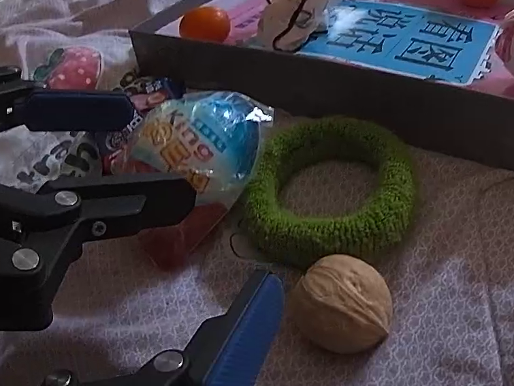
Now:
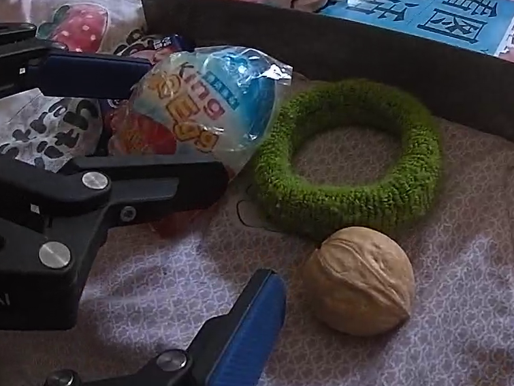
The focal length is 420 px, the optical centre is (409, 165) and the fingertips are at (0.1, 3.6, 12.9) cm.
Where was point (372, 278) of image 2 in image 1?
[351, 301]
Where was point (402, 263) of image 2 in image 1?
[379, 286]
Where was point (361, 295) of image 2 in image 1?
[342, 317]
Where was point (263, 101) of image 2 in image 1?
[249, 142]
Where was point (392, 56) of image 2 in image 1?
[369, 91]
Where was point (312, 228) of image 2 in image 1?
[298, 258]
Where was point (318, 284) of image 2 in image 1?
[304, 308]
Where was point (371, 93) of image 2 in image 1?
[348, 128]
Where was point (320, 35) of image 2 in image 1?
[301, 74]
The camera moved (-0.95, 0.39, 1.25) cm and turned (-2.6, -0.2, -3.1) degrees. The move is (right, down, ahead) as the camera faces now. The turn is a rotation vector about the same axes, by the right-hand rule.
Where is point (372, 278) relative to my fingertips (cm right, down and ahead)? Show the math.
Match in image 1: (351, 301)
Lens distortion: too large to triangulate
Depth by eye: about 11.5 cm
Right of the camera = (x - centre x) * depth / focal length = (372 - 409) * 11.5 / 420 = -1.0 cm
Down from the camera = (y - centre y) * depth / focal length = (278 - 165) * 11.5 / 420 = 3.1 cm
Offset = (right, down, depth) - fingertips = (-1.0, 3.1, 11.5) - (0.1, 3.6, 12.9) = (-1.1, -0.5, -1.4) cm
Is that point where the fingertips would close? yes
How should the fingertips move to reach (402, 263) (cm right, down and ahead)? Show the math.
Match in image 1: (379, 286)
Lens distortion: small
Without the rotation = (379, 286) rotated by (2.6, 0.2, 3.1) degrees = (375, 264)
Shift in x = 375 - 402 = -27 px
Pixels from centre = 375 - 409 = -34 px
Depth = (focal length * move right - pixels from centre * move ahead) / shift = (420 * (-0.95) - (-34) * 1.25) / (-27) = (-399 - (-42.5)) / (-27) = -356.5 / (-27) = 13.2 cm
Right of the camera = (x - centre x) * depth / focal length = (402 - 409) * 13.2 / 420 = -0.2 cm
Down from the camera = (y - centre y) * depth / focal length = (263 - 165) * 13.2 / 420 = 3.1 cm
Offset = (right, down, depth) - fingertips = (-0.2, 3.1, 13.2) - (0.1, 3.6, 12.9) = (-0.3, -0.5, 0.3) cm
Is that point where the fingertips would close? yes
